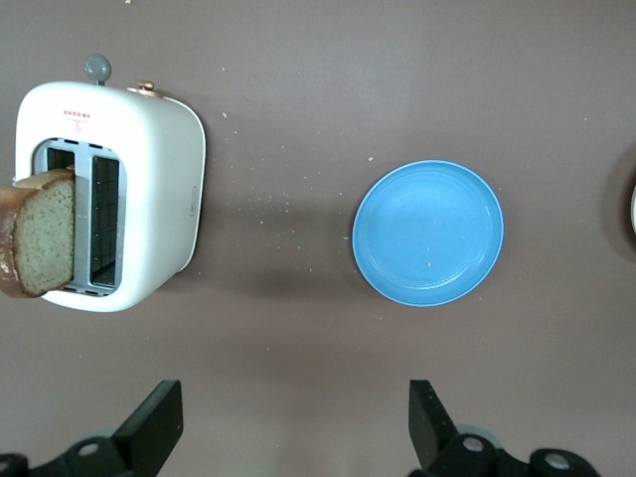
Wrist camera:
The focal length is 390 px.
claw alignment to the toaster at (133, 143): left 0.160 metres, then up 0.136 metres
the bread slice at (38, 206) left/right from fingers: left 0.227 metres
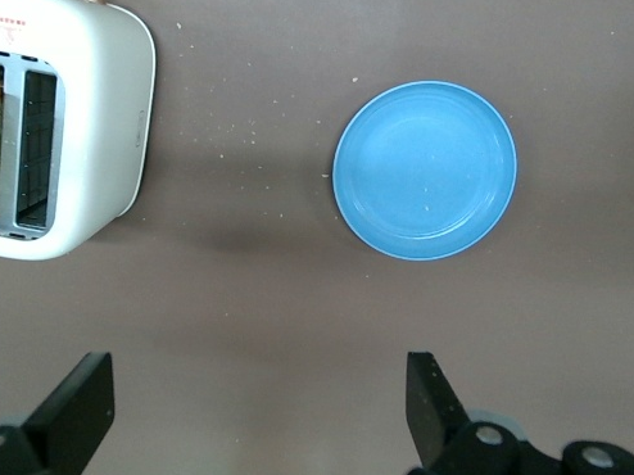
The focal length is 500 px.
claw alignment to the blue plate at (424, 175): right 0.156 metres, then up 0.028 metres
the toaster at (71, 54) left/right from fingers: left 0.160 metres
